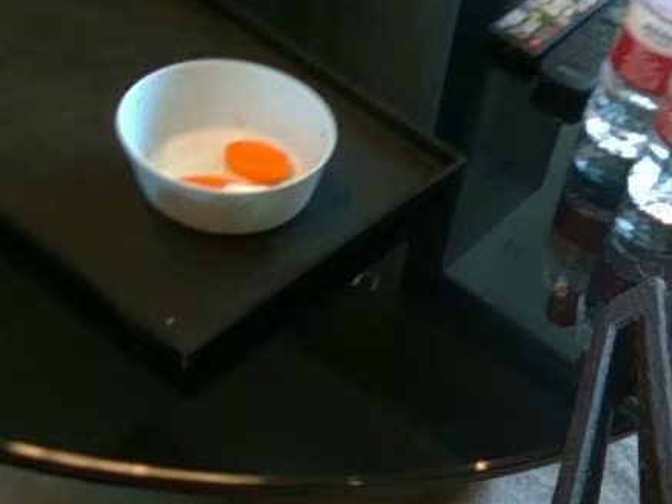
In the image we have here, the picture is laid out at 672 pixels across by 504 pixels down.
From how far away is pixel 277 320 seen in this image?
0.584 metres

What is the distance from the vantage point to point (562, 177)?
0.705m

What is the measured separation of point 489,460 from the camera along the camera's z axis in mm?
525

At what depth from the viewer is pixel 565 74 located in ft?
2.511

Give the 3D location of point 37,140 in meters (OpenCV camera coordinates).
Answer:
(-0.169, -0.064, 0.661)

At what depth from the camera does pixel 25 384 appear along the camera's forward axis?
0.539 m

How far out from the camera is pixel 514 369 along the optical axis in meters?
0.568

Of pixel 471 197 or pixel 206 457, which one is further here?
pixel 471 197

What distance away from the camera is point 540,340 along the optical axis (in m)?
0.588

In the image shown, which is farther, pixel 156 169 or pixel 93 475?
pixel 156 169

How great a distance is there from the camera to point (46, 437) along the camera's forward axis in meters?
0.517

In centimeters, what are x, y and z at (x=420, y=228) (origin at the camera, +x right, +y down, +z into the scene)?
(5.6, -1.5, 65.0)

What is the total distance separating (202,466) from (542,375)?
0.193 meters

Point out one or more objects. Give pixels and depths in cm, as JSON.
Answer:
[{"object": "dish", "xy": [225, 146], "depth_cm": 67.1}]

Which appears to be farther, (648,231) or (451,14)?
(451,14)

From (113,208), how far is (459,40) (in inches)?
12.52

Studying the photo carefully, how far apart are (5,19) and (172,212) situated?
215mm

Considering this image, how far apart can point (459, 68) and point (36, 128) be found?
298mm
